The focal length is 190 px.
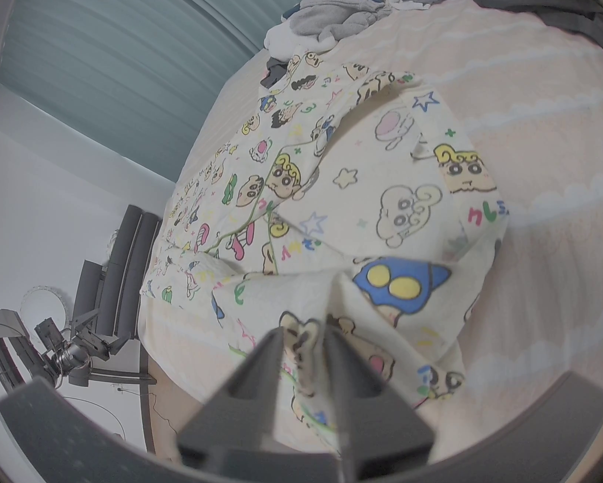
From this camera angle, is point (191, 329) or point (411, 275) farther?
point (191, 329)

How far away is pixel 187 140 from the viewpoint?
1517mm

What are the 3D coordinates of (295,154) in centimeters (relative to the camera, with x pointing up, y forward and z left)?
(9.4, 19.5, 0.6)

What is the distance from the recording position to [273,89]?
0.32 meters

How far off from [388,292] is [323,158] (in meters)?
0.14

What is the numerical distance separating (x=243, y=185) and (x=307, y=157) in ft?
0.36

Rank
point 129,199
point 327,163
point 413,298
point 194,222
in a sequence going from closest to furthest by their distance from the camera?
point 413,298 < point 327,163 < point 194,222 < point 129,199

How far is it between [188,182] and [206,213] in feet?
0.97

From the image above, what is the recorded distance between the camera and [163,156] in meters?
1.59

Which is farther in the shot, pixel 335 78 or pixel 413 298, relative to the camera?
pixel 335 78

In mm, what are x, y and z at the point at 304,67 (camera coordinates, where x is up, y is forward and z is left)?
(296, 253, -6)

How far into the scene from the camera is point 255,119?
0.30 m

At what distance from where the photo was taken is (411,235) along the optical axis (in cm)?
11.1

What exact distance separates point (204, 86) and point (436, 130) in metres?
1.69

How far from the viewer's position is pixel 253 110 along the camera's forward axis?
379 mm

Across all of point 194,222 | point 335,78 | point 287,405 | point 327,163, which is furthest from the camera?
point 194,222

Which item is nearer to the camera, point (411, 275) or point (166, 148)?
point (411, 275)

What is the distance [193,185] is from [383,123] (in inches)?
18.50

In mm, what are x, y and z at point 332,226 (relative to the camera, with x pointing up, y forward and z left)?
(12, 150, -25)

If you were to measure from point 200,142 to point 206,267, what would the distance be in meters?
0.64

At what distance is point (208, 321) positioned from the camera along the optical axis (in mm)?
205

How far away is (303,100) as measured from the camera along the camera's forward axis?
0.24m

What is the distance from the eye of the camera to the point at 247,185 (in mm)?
247
